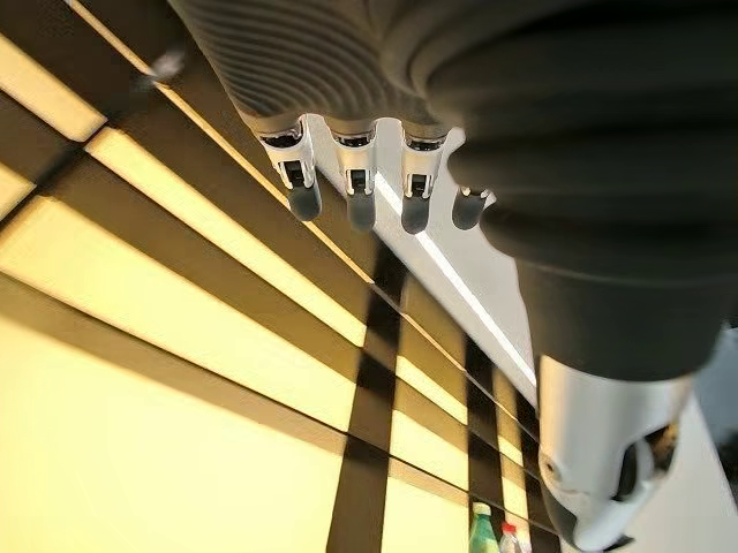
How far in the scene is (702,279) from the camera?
55 mm

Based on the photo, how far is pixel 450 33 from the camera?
0.054 metres

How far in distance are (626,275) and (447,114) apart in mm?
41

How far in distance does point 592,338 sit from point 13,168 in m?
0.369

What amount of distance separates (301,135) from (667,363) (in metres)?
0.115

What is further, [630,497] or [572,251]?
[630,497]

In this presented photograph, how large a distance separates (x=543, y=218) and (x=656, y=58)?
0.082ft

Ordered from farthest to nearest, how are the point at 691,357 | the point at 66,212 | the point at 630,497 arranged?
the point at 66,212
the point at 630,497
the point at 691,357

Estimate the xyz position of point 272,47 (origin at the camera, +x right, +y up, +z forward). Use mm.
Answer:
(-21, 51, 74)

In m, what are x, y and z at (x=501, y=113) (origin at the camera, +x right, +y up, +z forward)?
(0.020, 0.030, 0.058)

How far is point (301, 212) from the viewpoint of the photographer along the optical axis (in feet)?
0.531

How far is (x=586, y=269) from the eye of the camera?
0.197ft

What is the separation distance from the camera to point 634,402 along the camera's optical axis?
0.269ft

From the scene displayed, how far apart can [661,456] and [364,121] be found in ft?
0.396

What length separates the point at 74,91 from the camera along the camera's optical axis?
0.267 meters

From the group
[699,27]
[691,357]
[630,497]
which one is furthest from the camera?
[630,497]

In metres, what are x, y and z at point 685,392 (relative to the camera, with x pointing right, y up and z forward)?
(0.071, -0.022, 0.083)

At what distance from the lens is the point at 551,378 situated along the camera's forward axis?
0.088m

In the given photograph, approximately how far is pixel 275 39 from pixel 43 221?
0.998 feet

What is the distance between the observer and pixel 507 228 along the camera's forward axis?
67 millimetres

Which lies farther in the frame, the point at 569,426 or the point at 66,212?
the point at 66,212

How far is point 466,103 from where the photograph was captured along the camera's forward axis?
0.200 feet
